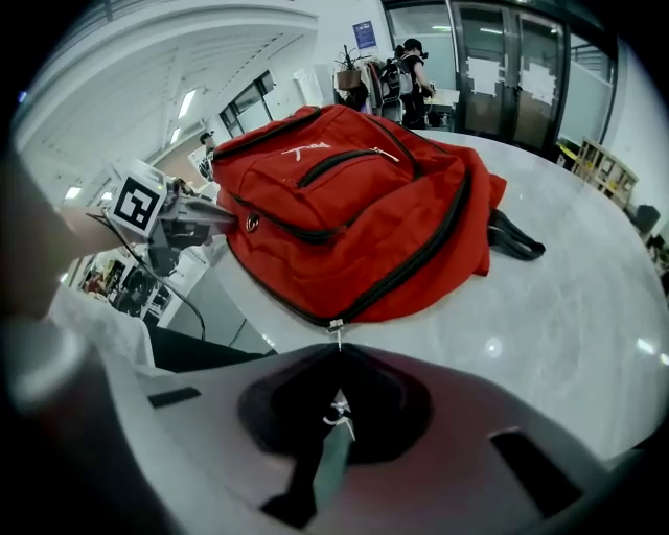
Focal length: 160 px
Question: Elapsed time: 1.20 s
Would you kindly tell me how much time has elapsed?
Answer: The elapsed time is 1.20 s.

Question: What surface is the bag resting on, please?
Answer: A shiny, pale tabletop

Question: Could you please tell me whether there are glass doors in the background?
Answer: Yes, there are glass doors in the background.

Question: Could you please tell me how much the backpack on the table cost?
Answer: I'm sorry, but the photo doesn't show what the backpack cost, so I can't tell.

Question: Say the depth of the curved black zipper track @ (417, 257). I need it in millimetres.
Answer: approx. 116 millimeters

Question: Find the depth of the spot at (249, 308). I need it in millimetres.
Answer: approx. 161 millimeters

